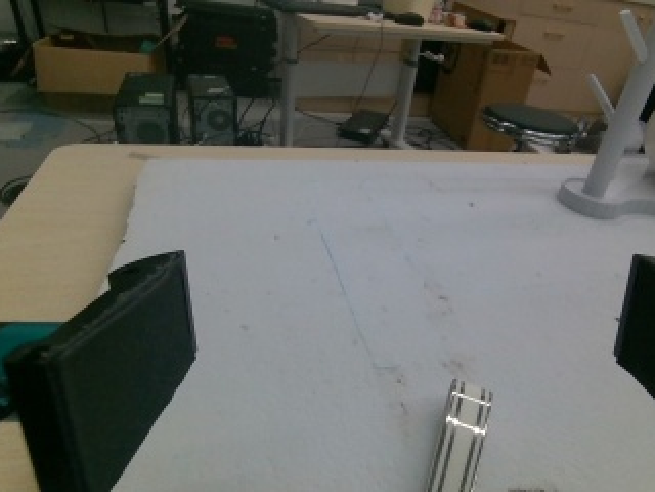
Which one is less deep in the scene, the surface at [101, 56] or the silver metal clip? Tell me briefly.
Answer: The silver metal clip.
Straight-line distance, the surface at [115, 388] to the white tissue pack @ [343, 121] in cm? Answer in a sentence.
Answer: No white tissue pack in view, so I can't say.
